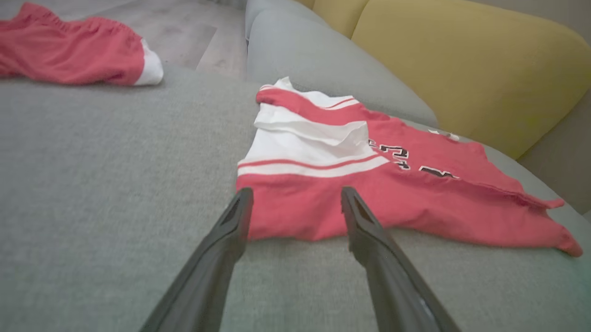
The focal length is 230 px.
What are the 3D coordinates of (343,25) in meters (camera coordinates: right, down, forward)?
(0.326, -1.039, 1.526)

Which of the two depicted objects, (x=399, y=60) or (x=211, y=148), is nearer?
(x=211, y=148)

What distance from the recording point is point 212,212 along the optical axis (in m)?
0.15

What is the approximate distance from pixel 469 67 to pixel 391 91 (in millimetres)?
268

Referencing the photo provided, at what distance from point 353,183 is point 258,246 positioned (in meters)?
0.10

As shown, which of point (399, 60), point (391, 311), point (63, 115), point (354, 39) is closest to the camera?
point (391, 311)

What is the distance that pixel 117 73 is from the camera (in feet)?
0.70

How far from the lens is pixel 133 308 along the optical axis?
0.10 meters

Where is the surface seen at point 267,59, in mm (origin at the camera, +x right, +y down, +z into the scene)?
(-80, -332, 635)

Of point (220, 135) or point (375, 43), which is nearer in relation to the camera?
point (220, 135)

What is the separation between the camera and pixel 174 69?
29.4cm

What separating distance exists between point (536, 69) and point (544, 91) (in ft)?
0.24

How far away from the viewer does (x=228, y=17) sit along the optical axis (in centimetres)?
238.0

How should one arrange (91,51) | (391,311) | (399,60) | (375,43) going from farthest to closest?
(375,43), (399,60), (91,51), (391,311)

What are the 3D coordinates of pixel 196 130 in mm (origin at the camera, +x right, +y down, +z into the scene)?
(-91, -42, 206)

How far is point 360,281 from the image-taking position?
0.493 feet

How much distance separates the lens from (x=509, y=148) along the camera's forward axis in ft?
2.28

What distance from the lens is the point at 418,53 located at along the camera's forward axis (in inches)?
34.58

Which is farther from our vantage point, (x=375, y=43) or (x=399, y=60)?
(x=375, y=43)

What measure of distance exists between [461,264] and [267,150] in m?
0.19

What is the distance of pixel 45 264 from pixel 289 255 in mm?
128

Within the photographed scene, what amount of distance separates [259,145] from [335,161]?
68 millimetres

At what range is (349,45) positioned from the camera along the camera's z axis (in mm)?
1008
